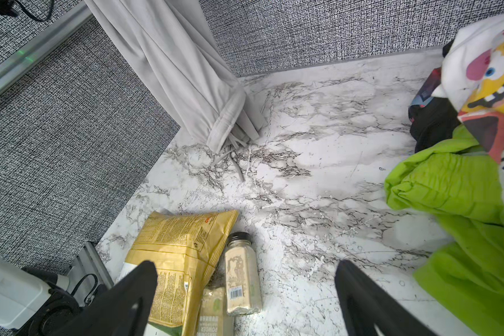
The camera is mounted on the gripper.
> What's the sideways correction so the jaws line up with the bright green garment near x=453, y=188? [metres] A rough figure will do.
0.23 m to the right
> Teleop check — nudging the hand 0.2 m forward, would it still be short of the bright green garment near x=453, y=188?
No
